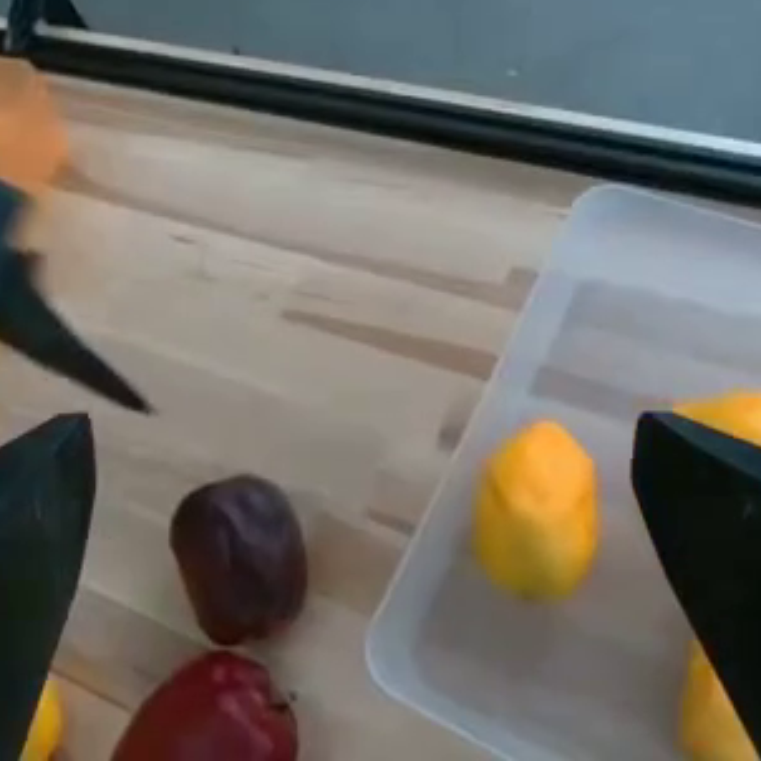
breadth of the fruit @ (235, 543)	56 millimeters
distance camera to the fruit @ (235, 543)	370 millimeters
